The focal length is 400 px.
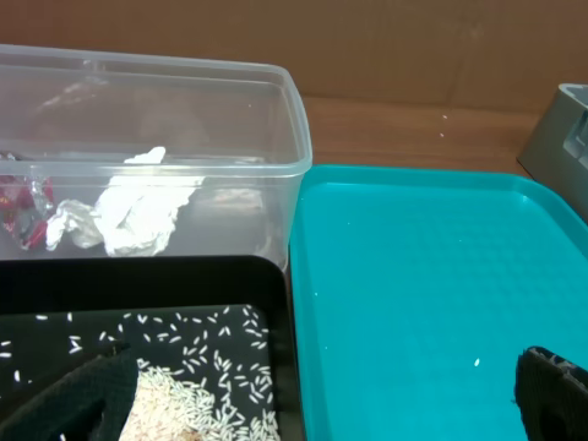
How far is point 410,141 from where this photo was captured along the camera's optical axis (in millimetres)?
522

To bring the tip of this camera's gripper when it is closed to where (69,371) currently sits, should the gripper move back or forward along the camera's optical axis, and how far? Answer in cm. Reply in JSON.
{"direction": "back", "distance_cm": 1.7}

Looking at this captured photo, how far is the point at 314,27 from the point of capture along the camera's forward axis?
1.785 feet

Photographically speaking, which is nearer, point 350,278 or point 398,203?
point 350,278

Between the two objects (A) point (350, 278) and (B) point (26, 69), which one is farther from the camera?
(B) point (26, 69)

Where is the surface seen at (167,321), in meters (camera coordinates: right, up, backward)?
(-0.084, -0.068, -0.275)

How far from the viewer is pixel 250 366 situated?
0.253 metres

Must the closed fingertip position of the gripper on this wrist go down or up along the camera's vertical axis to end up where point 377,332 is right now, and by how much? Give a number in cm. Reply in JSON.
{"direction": "down", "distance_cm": 4.7}

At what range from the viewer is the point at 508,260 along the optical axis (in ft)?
1.153

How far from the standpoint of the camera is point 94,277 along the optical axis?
26.3 centimetres

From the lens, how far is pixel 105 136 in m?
0.409

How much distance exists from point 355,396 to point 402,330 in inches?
2.53

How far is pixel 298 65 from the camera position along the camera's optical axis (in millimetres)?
577

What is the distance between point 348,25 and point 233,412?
50.3 centimetres

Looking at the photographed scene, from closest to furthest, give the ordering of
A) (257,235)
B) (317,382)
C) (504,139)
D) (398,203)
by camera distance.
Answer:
(317,382), (257,235), (398,203), (504,139)

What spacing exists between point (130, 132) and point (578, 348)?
0.438 m

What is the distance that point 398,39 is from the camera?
55.9 cm

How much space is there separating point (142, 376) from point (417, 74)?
546 millimetres

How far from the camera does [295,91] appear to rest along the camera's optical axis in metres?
0.338

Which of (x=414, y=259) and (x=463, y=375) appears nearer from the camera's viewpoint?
(x=463, y=375)

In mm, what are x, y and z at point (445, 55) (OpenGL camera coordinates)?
(226, 246, -575)

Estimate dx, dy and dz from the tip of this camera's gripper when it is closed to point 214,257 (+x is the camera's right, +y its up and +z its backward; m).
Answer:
(-0.058, 0.010, -0.171)

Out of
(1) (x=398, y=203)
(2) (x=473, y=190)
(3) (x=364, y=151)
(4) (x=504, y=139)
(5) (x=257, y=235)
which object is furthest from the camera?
(4) (x=504, y=139)

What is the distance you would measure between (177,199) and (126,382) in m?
0.174

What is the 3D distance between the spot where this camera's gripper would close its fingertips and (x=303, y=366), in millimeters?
165

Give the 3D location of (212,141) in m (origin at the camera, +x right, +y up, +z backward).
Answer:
(-0.083, 0.082, -0.420)

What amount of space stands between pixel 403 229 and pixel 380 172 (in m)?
0.081
